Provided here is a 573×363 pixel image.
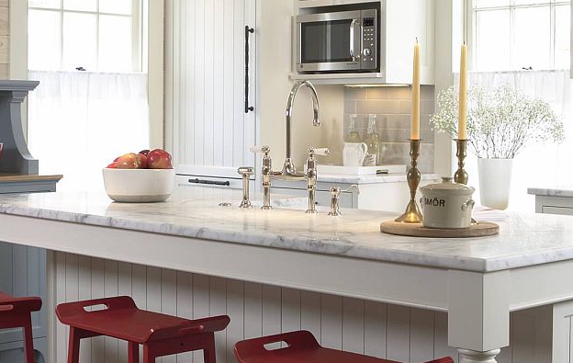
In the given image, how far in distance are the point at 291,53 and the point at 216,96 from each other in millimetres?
492

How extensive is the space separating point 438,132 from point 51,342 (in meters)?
2.53

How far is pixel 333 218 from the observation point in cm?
327

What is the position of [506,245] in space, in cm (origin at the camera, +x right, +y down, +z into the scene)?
(51, 15, 260)

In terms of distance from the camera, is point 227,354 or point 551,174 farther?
point 551,174

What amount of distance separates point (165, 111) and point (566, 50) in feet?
7.84

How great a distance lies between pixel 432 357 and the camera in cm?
297

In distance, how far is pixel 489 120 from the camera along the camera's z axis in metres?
5.53

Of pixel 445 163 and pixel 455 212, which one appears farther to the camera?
pixel 445 163

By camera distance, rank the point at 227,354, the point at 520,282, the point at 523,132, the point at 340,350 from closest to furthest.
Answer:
1. the point at 520,282
2. the point at 340,350
3. the point at 227,354
4. the point at 523,132

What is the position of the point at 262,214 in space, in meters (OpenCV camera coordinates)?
(-0.07, 0.10, 3.36)

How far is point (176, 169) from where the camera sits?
6.63m

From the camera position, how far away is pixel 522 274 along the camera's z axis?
8.16ft

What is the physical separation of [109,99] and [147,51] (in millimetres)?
373

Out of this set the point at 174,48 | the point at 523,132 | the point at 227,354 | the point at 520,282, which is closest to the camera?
the point at 520,282

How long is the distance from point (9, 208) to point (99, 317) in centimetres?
63

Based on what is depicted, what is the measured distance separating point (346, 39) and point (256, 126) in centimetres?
68

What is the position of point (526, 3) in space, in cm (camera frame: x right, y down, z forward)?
(122, -91, 569)

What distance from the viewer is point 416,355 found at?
3.01 meters

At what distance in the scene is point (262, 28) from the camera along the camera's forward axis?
238 inches

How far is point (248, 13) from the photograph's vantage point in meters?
6.13

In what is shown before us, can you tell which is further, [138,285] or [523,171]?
[523,171]

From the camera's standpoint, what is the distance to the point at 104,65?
21.1ft
